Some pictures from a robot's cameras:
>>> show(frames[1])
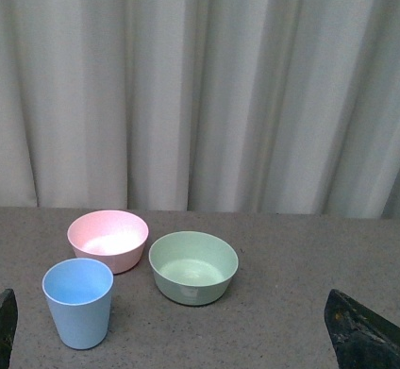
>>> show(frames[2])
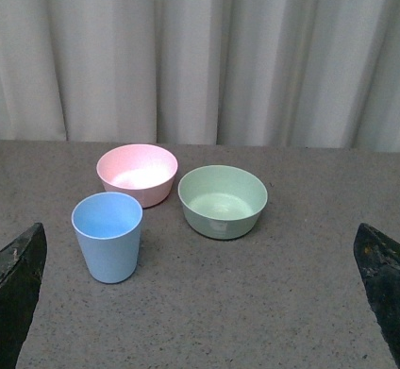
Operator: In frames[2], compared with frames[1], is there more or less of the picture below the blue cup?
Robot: More.
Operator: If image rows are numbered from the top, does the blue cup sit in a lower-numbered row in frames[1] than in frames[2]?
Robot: No.
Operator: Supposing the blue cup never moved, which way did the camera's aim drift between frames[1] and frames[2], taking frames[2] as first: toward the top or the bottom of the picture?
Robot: The top.
